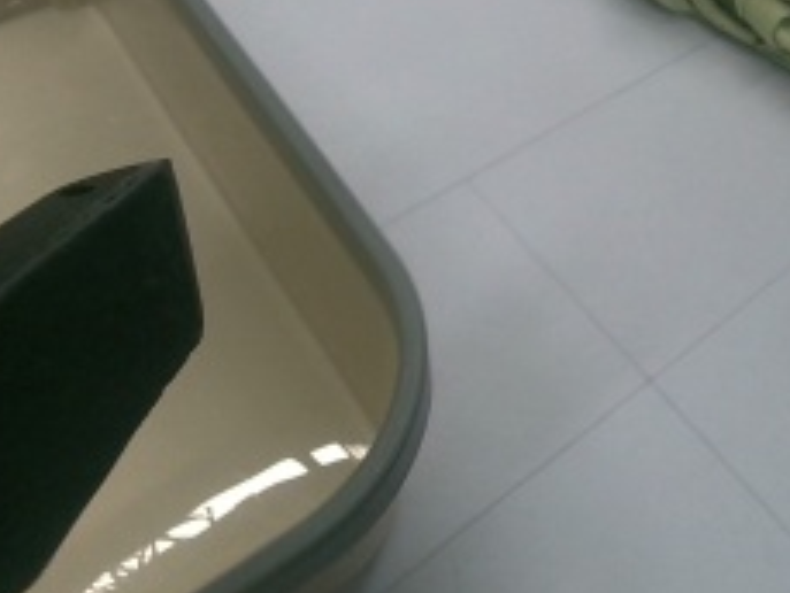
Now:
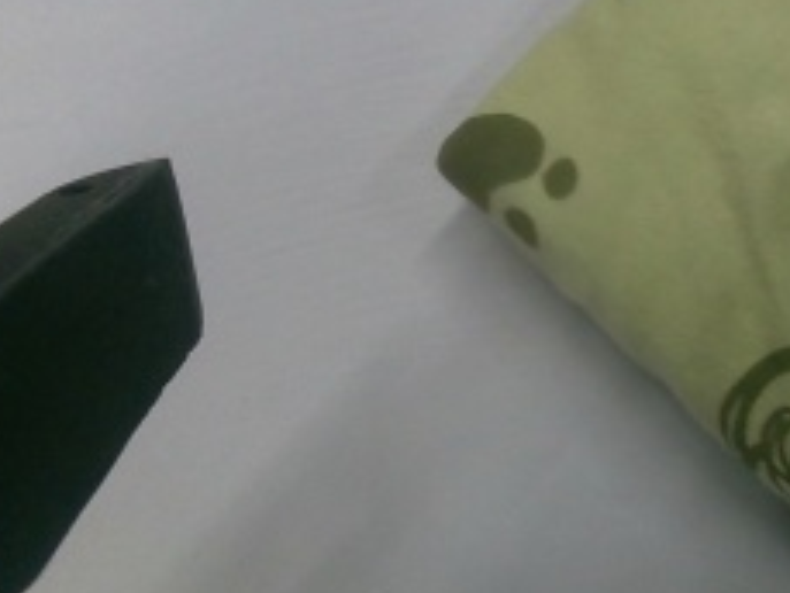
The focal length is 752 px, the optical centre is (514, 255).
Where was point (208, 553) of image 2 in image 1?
out of view
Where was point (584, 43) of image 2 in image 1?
out of view
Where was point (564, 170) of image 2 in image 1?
out of view
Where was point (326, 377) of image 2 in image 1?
out of view
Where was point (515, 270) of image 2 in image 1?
out of view
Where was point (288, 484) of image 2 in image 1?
out of view
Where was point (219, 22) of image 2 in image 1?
out of view
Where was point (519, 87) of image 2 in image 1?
out of view
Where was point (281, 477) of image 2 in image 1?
out of view
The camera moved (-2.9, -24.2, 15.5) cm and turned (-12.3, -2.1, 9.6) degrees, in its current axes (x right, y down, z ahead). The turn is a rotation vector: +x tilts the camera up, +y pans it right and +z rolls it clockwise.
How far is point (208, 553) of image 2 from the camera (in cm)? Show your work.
Match in image 1: out of view, so can't triangulate
Depth by eye ~ 13.5 cm
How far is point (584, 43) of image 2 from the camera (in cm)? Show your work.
Match in image 1: out of view, so can't triangulate
Depth by eye ~ 13.1 cm
